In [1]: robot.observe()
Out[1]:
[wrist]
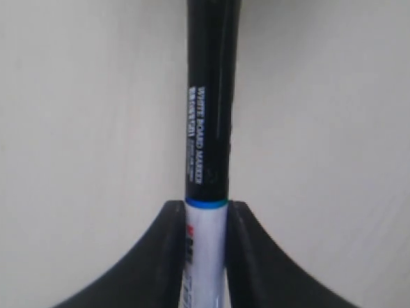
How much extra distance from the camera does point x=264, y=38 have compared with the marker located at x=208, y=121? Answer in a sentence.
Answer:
Subtracting the depth of the marker located at x=208, y=121 from that of point x=264, y=38 gives 44 millimeters.
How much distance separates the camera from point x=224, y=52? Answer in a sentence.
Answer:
Point x=224, y=52 has a depth from the camera of 93 millimeters.
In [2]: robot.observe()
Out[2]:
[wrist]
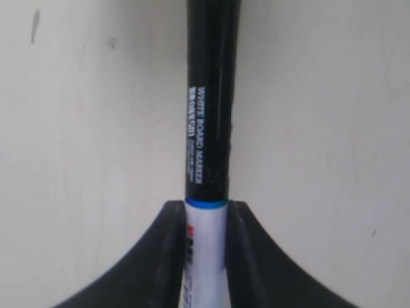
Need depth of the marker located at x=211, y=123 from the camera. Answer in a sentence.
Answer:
The camera is separated from the marker located at x=211, y=123 by 98 millimeters.
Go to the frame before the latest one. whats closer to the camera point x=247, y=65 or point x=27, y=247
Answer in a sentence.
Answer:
Looking at point x=247, y=65 and point x=27, y=247, the camera sits closer to point x=247, y=65.
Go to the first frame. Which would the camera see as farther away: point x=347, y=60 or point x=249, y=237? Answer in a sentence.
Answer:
Comparing point x=347, y=60 with point x=249, y=237, the object at greater depth is point x=347, y=60.
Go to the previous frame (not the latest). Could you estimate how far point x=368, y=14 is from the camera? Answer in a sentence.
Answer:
The depth at point x=368, y=14 is 131 millimeters.
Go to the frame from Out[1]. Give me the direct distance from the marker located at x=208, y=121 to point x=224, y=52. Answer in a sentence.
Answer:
From the marker located at x=208, y=121 to point x=224, y=52 it is 20 millimeters.
